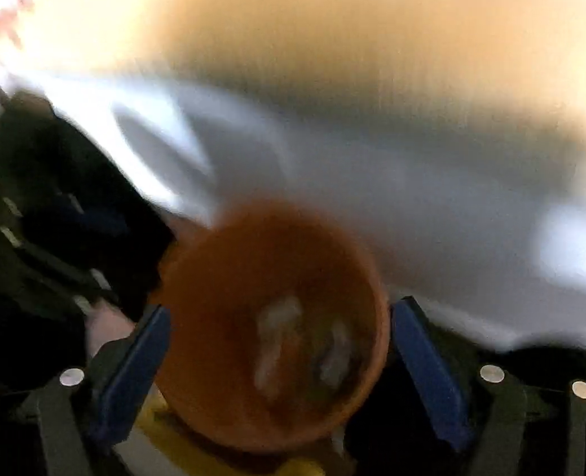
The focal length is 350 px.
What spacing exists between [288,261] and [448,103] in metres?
0.348

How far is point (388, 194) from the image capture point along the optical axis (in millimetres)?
236

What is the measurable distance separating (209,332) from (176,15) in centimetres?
37.8

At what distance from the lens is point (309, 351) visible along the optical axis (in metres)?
0.476

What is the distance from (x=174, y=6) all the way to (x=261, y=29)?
0.064 metres

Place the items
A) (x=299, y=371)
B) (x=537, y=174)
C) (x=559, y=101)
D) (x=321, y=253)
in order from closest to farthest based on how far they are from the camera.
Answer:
(x=559, y=101) → (x=537, y=174) → (x=321, y=253) → (x=299, y=371)

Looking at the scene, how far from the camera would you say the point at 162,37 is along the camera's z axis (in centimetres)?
15.5

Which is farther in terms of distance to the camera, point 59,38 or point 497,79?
point 59,38

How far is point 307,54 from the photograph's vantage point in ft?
0.411

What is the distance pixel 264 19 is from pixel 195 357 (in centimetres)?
37.0

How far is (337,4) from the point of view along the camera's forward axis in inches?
4.47

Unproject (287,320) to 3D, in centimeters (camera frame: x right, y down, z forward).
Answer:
(-0.7, 12.2, 50.0)

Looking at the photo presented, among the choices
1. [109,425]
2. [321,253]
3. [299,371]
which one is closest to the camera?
[109,425]

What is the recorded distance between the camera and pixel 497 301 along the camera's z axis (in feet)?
0.999

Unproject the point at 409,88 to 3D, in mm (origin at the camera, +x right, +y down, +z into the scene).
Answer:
(44, -55, 115)

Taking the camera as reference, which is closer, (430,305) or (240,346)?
(430,305)

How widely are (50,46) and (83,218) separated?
15.3cm

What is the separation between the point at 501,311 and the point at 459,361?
308mm

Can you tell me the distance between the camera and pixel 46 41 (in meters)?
0.208

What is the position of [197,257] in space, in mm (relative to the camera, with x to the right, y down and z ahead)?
(-105, 22, 372)

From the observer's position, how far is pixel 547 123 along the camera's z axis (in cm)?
9.4

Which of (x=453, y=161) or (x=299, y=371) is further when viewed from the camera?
(x=299, y=371)

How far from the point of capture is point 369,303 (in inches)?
13.38
